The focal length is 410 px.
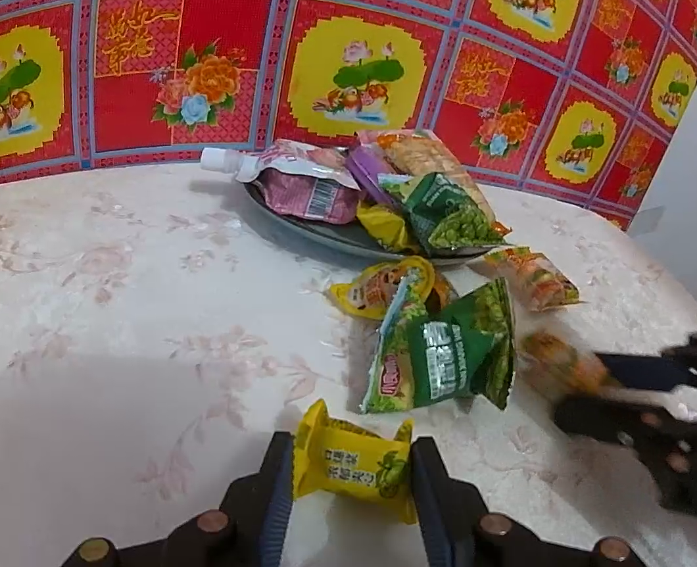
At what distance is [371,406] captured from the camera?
14.0 cm

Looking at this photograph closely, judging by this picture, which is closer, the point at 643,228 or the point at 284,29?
the point at 284,29

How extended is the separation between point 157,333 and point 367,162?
155 mm

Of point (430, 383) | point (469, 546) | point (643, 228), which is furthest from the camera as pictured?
point (643, 228)

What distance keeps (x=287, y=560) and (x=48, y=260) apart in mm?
190

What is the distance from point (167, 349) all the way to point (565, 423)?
171 mm

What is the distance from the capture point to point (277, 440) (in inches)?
4.24

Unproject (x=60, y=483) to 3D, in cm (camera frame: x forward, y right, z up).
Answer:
(9.1, -9.2, -5.9)

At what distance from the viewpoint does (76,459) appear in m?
0.100

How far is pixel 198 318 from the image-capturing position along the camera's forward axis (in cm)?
16.4

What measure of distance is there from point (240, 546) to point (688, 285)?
90.8 cm

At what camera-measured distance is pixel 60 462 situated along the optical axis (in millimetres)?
97

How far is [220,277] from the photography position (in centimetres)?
19.0

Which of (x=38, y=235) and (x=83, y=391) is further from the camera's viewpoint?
(x=38, y=235)

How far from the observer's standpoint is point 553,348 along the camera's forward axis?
16.7 centimetres

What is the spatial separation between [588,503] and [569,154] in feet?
1.385

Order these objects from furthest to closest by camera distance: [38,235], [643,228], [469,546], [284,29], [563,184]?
[643,228], [563,184], [284,29], [38,235], [469,546]

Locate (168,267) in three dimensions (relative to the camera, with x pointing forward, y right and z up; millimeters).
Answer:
(188, -90, 10)

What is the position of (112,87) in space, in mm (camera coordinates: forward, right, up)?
(242, -176, 156)

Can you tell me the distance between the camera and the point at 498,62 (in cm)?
32.6

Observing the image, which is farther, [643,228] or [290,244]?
[643,228]

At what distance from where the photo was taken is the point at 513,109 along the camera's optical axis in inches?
14.34

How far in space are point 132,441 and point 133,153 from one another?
0.831ft
